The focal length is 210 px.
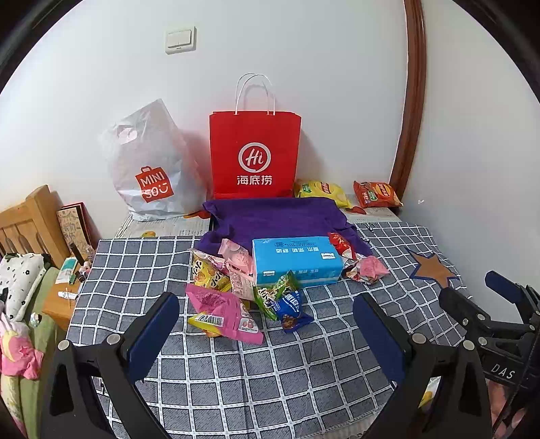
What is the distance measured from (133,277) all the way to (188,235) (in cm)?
17.5

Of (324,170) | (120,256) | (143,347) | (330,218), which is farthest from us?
(324,170)

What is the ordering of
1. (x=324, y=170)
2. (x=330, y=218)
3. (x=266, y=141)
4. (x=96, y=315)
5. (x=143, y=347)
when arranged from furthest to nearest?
(x=324, y=170)
(x=330, y=218)
(x=266, y=141)
(x=96, y=315)
(x=143, y=347)

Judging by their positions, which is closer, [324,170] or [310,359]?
[310,359]

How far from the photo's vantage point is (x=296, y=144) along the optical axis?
0.519 metres

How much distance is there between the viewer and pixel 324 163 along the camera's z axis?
2.260 ft

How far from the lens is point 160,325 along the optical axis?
0.248 ft

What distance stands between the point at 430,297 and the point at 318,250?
0.914 feet

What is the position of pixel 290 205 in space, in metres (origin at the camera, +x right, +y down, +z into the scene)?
(0.057, -0.041, 0.596)

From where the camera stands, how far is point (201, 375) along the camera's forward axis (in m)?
0.211

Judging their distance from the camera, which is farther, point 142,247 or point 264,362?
point 142,247

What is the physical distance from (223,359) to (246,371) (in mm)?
37

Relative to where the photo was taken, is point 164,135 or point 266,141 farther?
point 266,141

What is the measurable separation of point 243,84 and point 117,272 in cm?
58.1

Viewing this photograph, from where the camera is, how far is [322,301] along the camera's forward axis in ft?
1.110

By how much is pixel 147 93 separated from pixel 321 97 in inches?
20.84

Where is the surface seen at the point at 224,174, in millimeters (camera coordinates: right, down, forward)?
(-121, -122, 545)

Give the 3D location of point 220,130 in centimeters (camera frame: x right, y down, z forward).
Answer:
(-12.0, -22.2, 47.4)

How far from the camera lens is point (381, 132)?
65.1 centimetres

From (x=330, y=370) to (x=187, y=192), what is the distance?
0.507m

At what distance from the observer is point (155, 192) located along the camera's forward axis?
1.586 feet

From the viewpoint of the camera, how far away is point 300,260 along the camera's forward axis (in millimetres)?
347

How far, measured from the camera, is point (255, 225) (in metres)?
0.522
